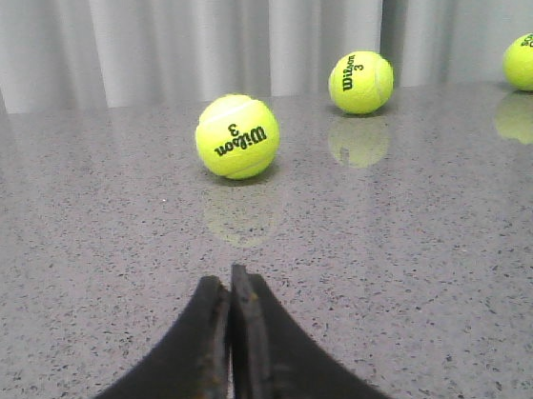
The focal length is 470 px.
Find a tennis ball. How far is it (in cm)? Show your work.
Pixel: (237, 136)
Edge pixels: (194, 137), (279, 137)
Size in pixels = 279 - 194 = 85 px
Physical size: about 6.6 cm
Distance from the camera = focal length * physical size / size in pixels = 470 * 6.6 / 85 = 36.5 cm
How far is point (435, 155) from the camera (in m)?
0.398
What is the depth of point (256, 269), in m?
0.262
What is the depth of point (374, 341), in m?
0.207
